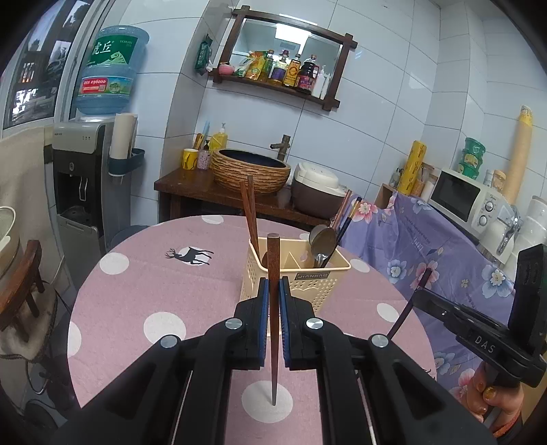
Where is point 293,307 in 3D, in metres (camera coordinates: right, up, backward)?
(0.008, -0.035, -0.089)

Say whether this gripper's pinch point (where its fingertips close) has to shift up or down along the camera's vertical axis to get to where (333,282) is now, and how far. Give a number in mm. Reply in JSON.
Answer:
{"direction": "down", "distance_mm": 44}

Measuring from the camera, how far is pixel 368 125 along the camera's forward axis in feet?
3.696

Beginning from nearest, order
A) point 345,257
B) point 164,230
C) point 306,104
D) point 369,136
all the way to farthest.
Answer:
point 164,230 < point 345,257 < point 306,104 < point 369,136

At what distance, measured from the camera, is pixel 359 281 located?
54.0 cm

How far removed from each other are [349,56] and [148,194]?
1395mm

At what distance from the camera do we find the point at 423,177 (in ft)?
3.444

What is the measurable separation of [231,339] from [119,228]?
104.8 centimetres

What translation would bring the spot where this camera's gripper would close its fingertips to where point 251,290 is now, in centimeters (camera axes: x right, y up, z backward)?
(-3.0, -4.6, -14.1)

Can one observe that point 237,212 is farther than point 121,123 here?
Yes

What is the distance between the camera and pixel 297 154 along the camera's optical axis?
121.0cm

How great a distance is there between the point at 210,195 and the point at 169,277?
0.511 metres

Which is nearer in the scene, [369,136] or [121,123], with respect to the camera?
[121,123]

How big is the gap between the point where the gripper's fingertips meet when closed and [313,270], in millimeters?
141

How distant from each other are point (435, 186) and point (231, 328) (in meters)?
1.292

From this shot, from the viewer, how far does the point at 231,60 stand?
3.048ft

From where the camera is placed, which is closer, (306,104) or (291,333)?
(291,333)

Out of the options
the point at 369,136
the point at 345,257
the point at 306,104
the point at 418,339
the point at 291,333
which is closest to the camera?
the point at 291,333

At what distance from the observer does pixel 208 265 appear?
440mm

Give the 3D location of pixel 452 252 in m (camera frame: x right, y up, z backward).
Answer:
(0.766, -0.099, -0.655)

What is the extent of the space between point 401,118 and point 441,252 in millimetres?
948

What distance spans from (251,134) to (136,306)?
1.102 metres

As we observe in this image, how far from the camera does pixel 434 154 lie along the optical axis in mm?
1018

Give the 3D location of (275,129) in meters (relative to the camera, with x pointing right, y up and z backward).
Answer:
(0.005, 0.588, -1.131)

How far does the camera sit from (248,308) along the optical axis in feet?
0.288

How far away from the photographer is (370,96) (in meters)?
1.031

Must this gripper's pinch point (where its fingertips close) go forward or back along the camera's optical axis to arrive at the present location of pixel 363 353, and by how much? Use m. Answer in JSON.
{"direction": "back", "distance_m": 0.069}
